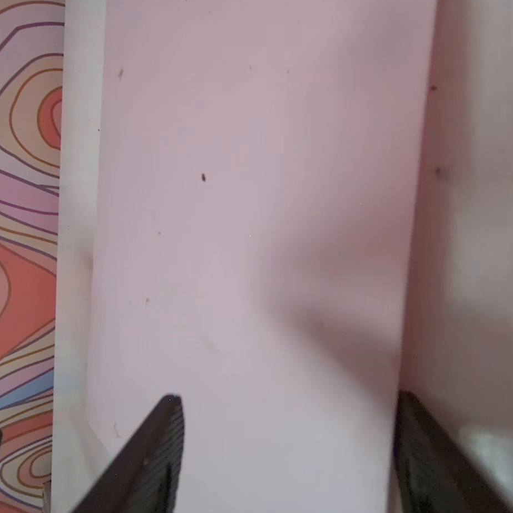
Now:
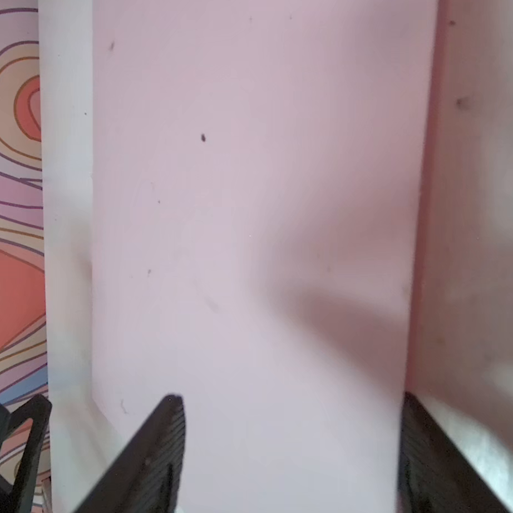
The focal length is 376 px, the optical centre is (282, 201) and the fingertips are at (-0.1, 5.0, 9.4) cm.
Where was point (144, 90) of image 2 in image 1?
[143, 118]
